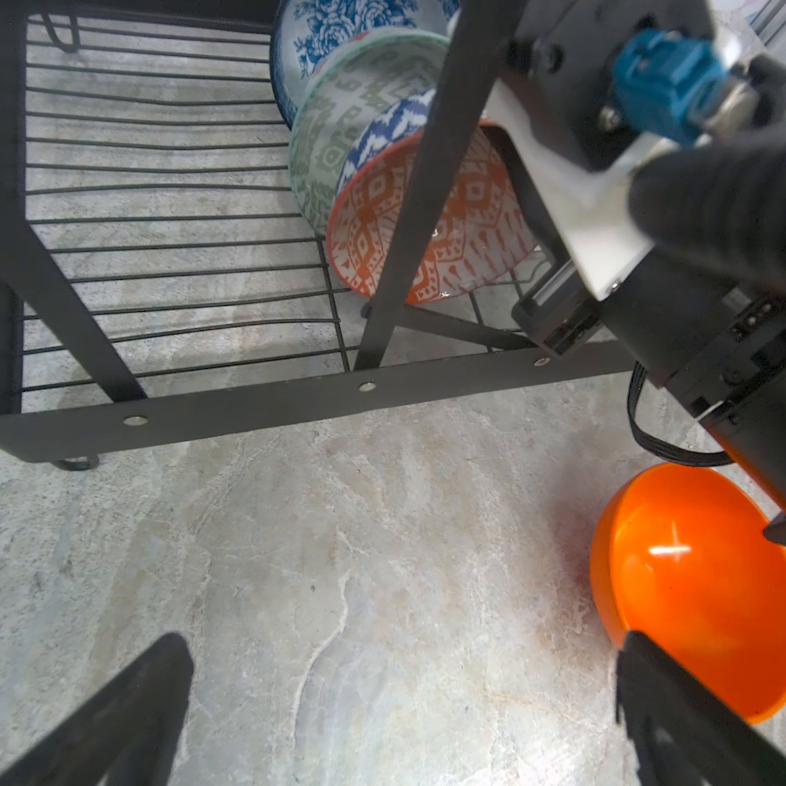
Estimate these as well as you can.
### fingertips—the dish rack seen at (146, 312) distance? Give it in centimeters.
Around 23 centimeters, I'd say.

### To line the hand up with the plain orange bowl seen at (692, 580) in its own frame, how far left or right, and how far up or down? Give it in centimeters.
The alignment correction needed for the plain orange bowl seen at (692, 580) in the end effector's frame is 17 centimeters right and 11 centimeters down.

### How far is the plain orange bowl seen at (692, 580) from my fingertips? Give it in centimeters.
approx 23 centimeters

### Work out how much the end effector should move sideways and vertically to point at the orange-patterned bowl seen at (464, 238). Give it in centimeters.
Move 4 centimeters right and 5 centimeters up to align with the orange-patterned bowl seen at (464, 238).

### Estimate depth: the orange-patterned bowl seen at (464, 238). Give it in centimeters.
It's 25 centimeters away.

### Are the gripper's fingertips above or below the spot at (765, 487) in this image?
The gripper's fingertips appear below the spot at (765, 487) in the image.

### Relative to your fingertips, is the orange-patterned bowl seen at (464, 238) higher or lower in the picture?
In the picture, the orange-patterned bowl seen at (464, 238) appears higher than the fingertips.

